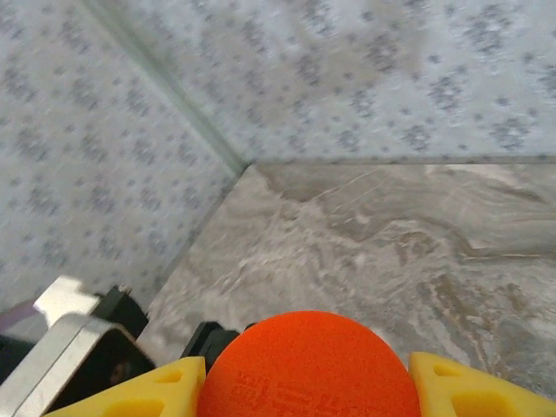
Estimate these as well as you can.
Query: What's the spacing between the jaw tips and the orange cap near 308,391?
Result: 10 mm
